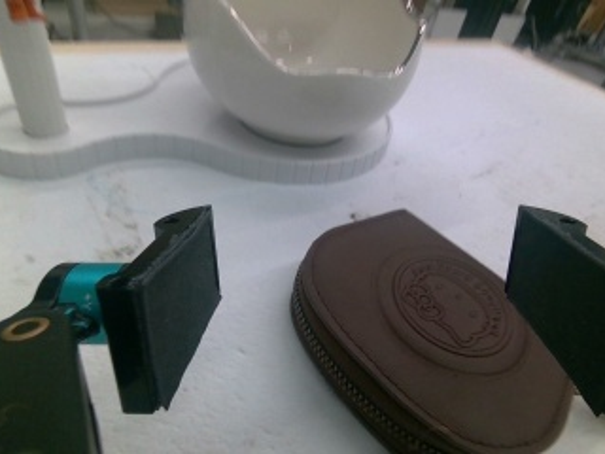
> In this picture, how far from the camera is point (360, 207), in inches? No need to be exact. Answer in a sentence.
Seen from the camera, point (360, 207) lies at a depth of 9 in.
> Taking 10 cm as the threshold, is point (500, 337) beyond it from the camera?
Yes
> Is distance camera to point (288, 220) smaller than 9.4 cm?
No
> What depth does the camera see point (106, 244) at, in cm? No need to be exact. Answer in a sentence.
The depth of point (106, 244) is 19 cm.
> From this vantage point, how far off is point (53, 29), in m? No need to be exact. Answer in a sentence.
Seen from the camera, point (53, 29) lies at a depth of 1.80 m.
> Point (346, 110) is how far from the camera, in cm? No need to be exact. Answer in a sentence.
Seen from the camera, point (346, 110) lies at a depth of 22 cm.
